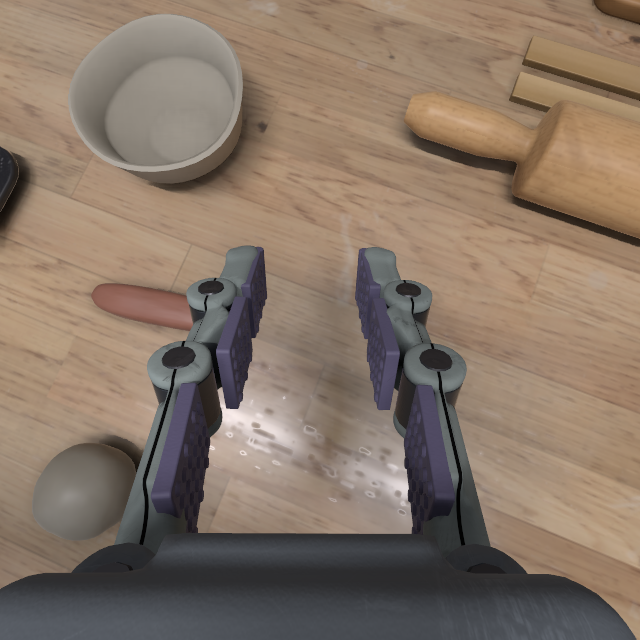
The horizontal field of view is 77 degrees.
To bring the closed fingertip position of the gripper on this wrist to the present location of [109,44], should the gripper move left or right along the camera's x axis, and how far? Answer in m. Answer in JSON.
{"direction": "left", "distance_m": 0.124}

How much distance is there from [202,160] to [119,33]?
0.326ft

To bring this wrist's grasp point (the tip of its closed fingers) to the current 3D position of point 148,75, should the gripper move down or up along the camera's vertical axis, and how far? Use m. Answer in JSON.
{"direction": "up", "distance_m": 0.155}

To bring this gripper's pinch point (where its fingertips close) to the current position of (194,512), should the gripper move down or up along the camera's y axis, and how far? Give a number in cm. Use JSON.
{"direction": "down", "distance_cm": 4.8}

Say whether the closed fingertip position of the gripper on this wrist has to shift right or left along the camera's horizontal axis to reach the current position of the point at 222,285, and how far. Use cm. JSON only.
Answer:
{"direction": "left", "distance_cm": 2.7}

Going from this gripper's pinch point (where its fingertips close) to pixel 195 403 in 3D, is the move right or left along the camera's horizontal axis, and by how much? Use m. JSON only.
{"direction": "left", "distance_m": 0.024}

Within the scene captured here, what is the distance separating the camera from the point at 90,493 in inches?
8.06

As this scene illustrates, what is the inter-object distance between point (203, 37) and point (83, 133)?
0.093m

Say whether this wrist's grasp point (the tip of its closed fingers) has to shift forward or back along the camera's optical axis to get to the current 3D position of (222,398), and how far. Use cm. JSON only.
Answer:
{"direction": "forward", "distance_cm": 10.9}

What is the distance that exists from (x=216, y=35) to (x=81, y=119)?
0.309ft

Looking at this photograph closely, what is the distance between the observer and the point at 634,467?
0.768 feet

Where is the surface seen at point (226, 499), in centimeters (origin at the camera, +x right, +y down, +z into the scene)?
(-5.6, 10.8, 23.9)

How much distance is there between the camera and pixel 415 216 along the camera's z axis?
26.4 centimetres

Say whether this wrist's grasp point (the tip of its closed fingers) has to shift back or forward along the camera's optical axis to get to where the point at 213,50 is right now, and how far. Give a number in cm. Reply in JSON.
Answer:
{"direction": "forward", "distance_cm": 10.8}

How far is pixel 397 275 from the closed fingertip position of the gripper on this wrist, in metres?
0.031

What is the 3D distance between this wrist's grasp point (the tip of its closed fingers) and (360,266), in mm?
22

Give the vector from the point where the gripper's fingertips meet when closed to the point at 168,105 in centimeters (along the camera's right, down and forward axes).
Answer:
(-10.2, -14.1, 13.6)

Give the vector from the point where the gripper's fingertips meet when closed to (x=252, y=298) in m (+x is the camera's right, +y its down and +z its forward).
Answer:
(-0.019, 0.000, -0.010)

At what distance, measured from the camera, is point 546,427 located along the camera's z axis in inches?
9.42

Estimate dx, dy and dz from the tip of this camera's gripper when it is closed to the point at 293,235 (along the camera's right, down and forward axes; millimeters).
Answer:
(-14, -49, 125)
